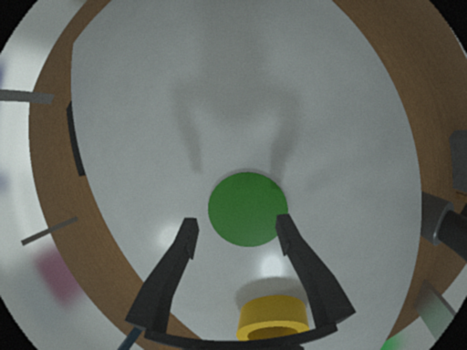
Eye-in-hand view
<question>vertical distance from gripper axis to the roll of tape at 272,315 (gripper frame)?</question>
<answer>5.3 inches down.</answer>
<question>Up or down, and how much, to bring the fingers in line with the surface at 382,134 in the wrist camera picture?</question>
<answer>3.3 inches up.</answer>
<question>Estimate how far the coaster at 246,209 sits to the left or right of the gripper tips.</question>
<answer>0.4 inches to the right.</answer>
